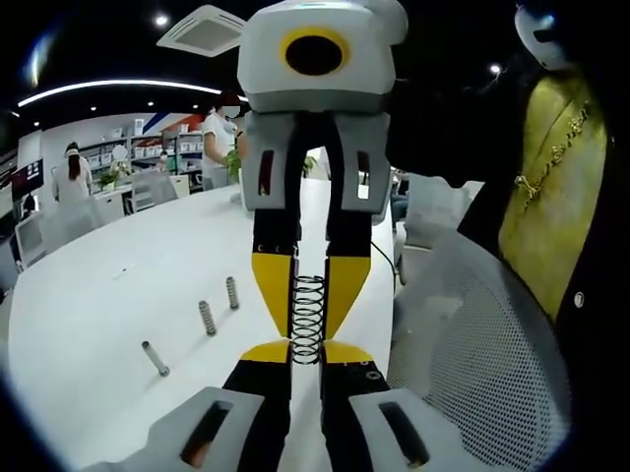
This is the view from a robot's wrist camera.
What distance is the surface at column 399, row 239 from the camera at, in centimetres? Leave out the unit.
98.6

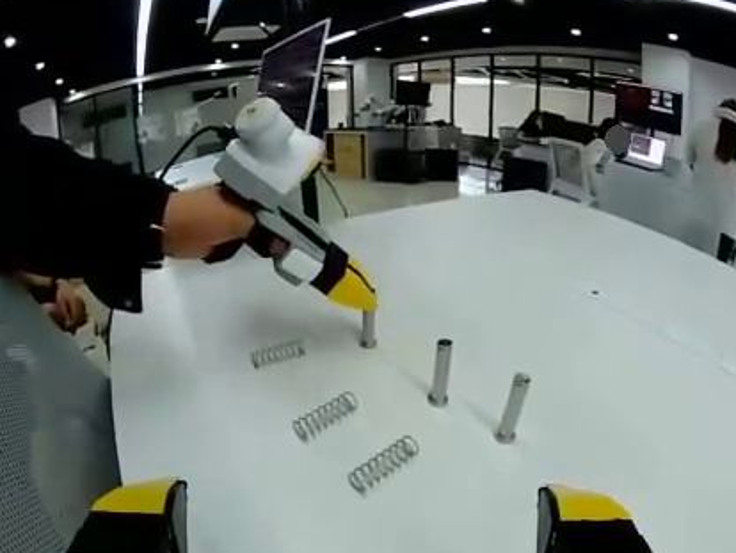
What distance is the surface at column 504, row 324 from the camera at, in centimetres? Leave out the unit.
39.8

